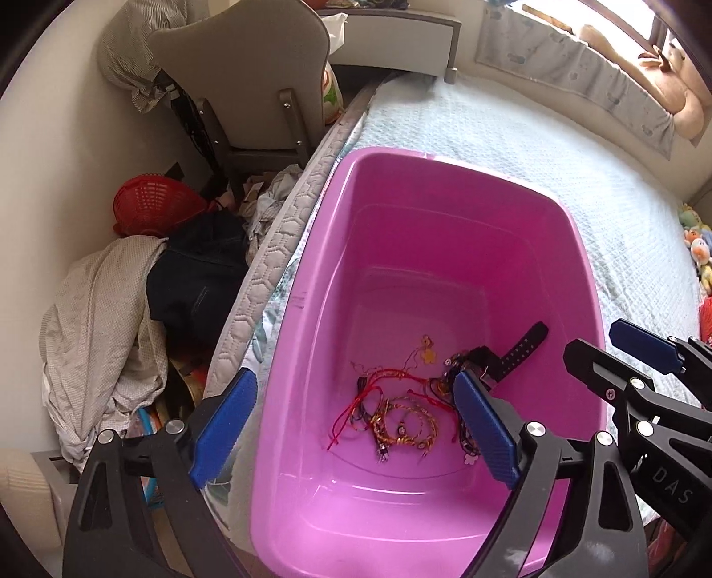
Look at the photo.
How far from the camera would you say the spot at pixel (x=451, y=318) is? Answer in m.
The spot at pixel (x=451, y=318) sits about 0.358 m away.

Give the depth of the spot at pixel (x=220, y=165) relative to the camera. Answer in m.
Maybe 0.778 m.

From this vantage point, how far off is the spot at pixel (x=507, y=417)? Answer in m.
0.075 m or so.

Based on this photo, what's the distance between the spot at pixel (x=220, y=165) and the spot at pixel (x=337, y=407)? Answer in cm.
The distance is about 87.4 cm.

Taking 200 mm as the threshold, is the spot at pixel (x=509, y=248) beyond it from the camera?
Yep.

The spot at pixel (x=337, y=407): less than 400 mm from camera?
Yep.

